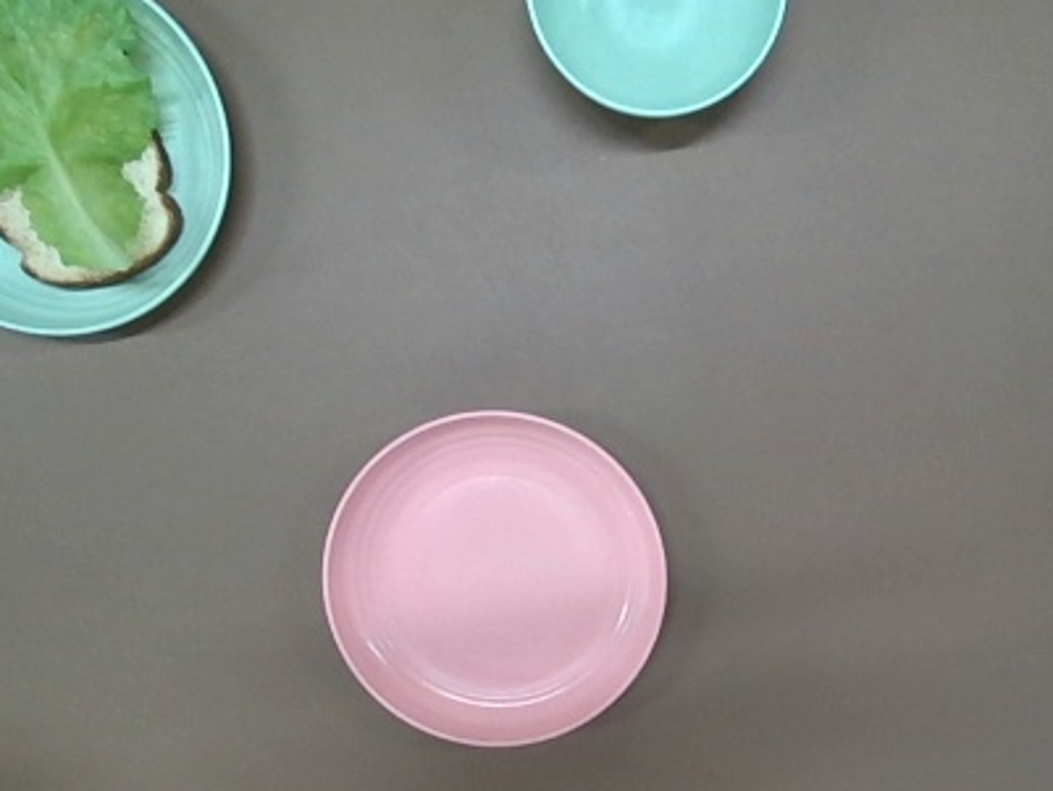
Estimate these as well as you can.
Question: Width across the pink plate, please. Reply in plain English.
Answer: The span of the pink plate from edge to edge is 19.8 centimeters.

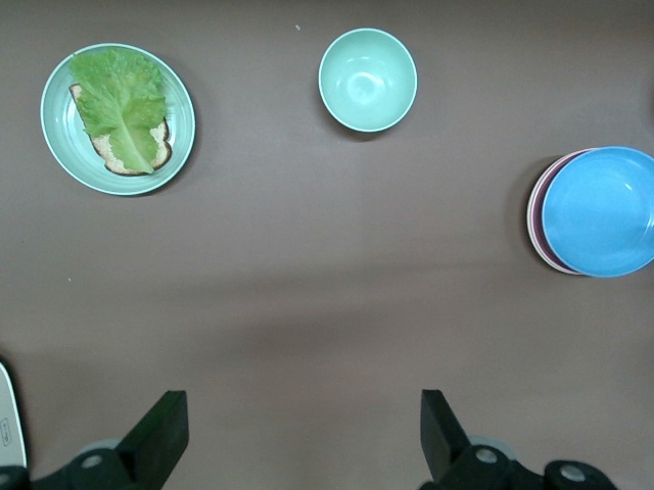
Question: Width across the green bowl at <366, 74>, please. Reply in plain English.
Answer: The span of the green bowl at <366, 74> from edge to edge is 13.5 centimeters.

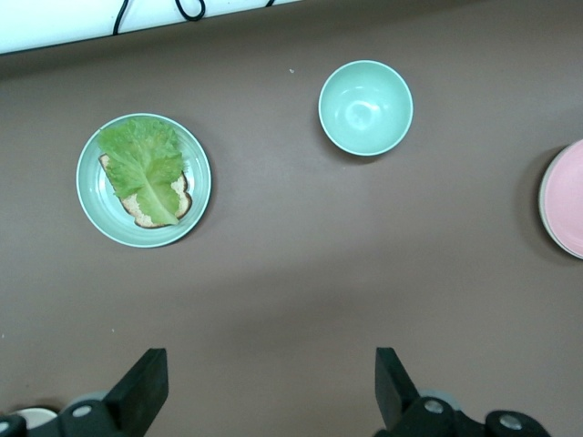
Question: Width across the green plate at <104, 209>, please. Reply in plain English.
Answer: The span of the green plate at <104, 209> from edge to edge is 20.2 centimeters.

